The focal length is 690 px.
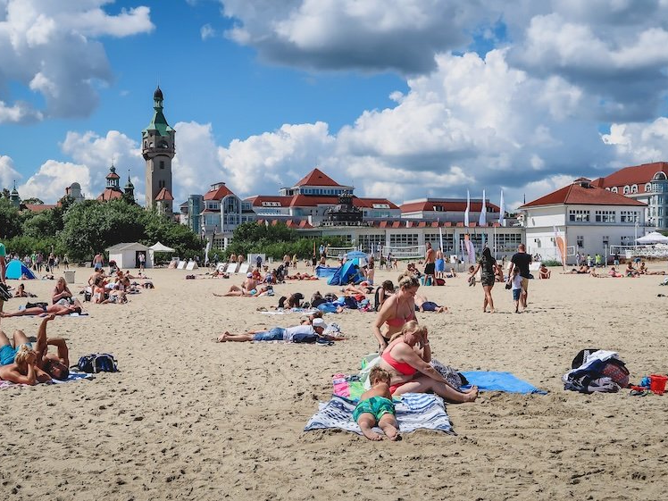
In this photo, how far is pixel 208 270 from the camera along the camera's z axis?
42.4 metres

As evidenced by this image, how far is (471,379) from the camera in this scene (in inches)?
277

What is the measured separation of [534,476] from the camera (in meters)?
4.32

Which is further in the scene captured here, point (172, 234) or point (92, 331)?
point (172, 234)

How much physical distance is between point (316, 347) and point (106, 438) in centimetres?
470

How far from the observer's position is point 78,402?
247 inches

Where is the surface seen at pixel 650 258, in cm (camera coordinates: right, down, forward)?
(2209, 56, 4896)

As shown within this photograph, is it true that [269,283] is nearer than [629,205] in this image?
Yes

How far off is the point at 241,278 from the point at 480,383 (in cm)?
2587

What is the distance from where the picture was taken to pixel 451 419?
563cm

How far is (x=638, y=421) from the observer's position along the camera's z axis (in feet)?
18.1

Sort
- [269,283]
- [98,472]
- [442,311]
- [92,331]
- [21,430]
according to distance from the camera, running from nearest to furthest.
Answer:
[98,472], [21,430], [92,331], [442,311], [269,283]

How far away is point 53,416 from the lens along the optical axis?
5738 millimetres

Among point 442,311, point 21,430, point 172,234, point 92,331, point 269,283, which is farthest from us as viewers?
point 172,234

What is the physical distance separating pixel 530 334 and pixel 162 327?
20.7ft

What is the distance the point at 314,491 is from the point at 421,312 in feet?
34.2

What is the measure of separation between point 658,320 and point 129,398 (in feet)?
32.7

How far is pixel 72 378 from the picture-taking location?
7.30 m

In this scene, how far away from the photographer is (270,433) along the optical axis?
17.3ft

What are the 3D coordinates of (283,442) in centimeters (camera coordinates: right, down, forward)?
(-37, 141, 504)

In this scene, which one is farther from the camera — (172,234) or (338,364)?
(172,234)

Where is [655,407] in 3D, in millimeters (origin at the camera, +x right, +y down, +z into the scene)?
(2721, 1330, 5931)

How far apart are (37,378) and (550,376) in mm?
5362
